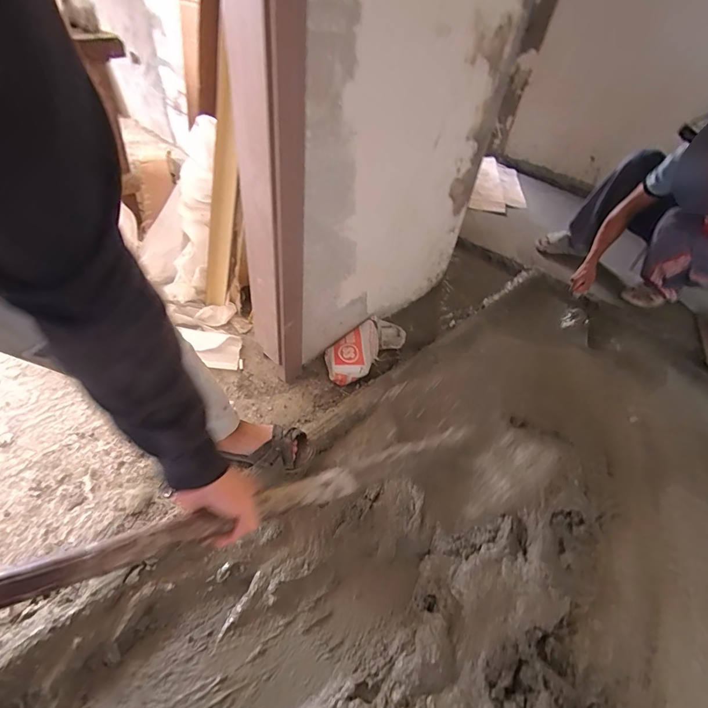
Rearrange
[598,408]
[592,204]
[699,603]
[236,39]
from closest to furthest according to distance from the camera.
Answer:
[236,39] → [699,603] → [598,408] → [592,204]

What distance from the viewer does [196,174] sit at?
111.8 cm

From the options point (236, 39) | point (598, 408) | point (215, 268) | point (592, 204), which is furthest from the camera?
point (592, 204)

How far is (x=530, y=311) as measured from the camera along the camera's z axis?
1.397 metres

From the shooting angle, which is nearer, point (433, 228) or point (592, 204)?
point (433, 228)

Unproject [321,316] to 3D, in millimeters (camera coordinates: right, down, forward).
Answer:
(-90, -104, 1079)

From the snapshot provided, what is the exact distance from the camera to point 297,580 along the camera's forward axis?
72.7 centimetres

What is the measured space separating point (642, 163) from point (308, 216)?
122.0 centimetres

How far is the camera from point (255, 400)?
103.1 centimetres

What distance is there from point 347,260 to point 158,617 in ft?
2.746

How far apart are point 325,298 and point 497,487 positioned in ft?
2.108

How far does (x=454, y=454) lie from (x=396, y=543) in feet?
0.967

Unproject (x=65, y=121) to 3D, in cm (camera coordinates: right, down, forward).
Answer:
(-16.6, -13.4, 22.2)

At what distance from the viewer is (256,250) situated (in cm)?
86.1

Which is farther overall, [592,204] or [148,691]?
[592,204]

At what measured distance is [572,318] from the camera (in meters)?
1.349

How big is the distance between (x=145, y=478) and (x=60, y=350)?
24.57 inches

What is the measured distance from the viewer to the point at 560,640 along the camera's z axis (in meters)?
0.668

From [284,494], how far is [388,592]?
1.348ft

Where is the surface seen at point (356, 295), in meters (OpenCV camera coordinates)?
(0.006, -0.172, 1.125)

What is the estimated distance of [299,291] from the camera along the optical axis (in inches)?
35.98

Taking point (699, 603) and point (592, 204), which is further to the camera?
point (592, 204)

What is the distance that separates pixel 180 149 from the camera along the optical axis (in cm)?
221.4
